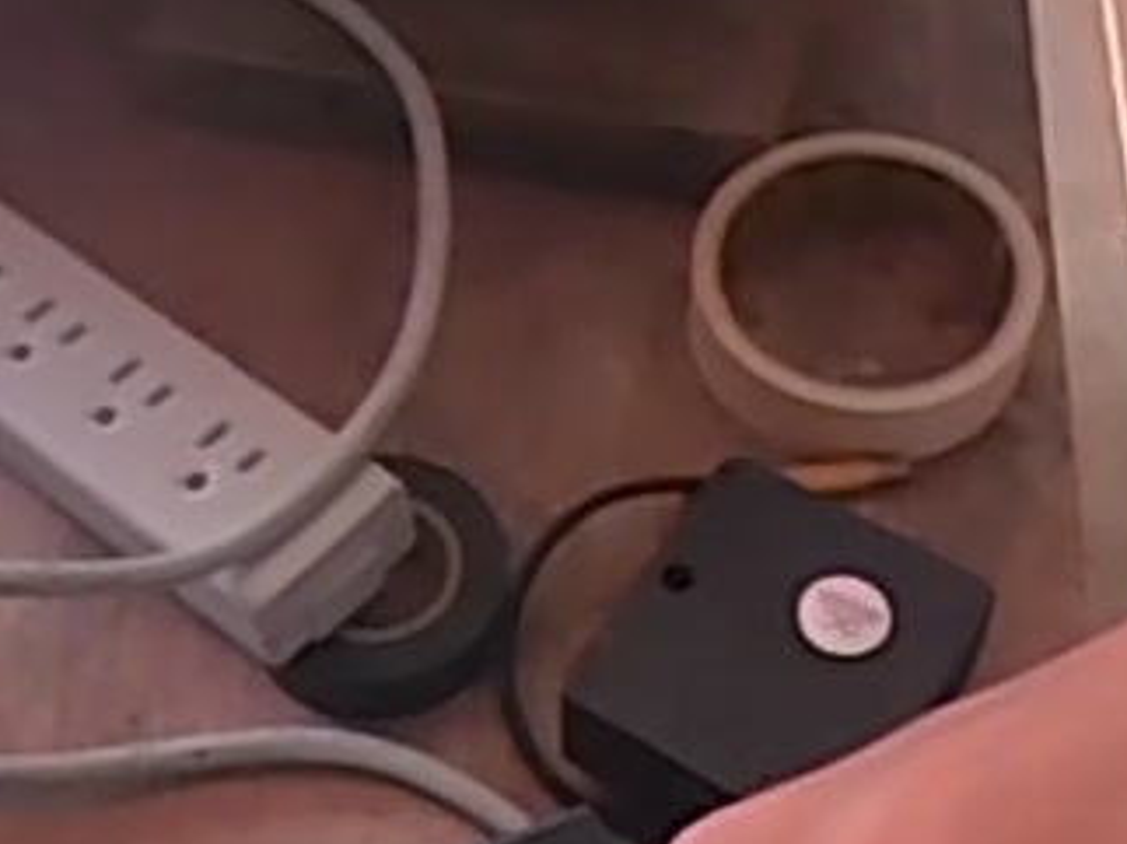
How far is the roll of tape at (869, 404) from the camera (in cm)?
61.3
